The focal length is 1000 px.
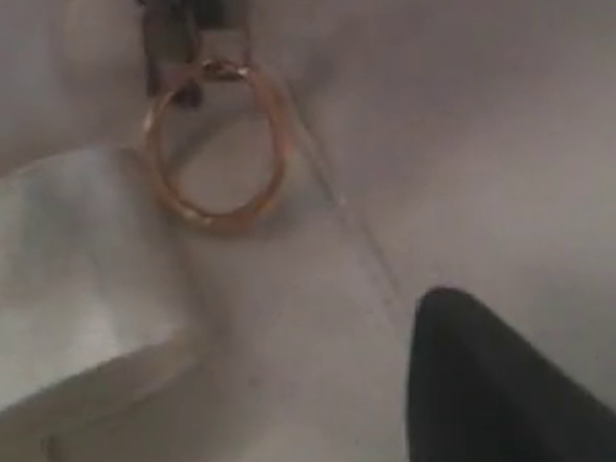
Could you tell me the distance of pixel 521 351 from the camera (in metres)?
0.11

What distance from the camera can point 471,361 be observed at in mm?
106

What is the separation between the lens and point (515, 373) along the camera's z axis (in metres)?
0.10

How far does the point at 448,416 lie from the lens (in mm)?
112
